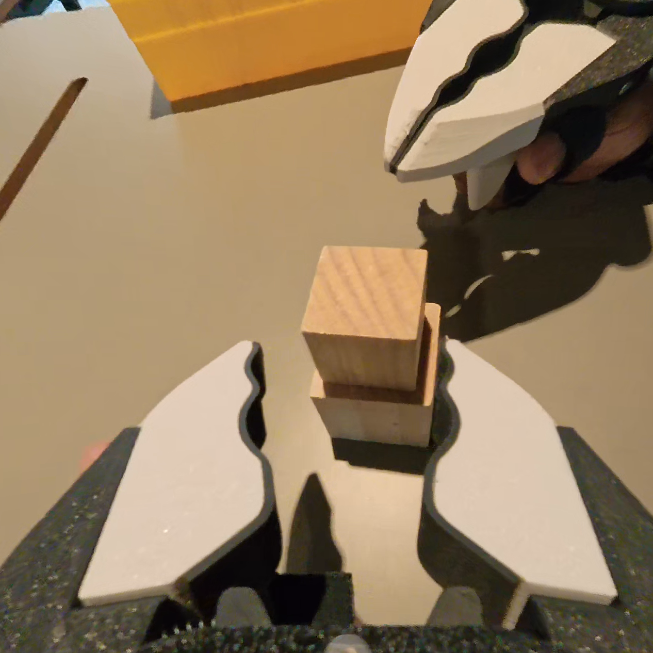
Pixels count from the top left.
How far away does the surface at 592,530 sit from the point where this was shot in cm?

6.4 centimeters

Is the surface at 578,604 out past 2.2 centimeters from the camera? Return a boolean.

true

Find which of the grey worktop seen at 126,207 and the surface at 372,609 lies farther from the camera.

the grey worktop seen at 126,207

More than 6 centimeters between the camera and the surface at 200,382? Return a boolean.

true

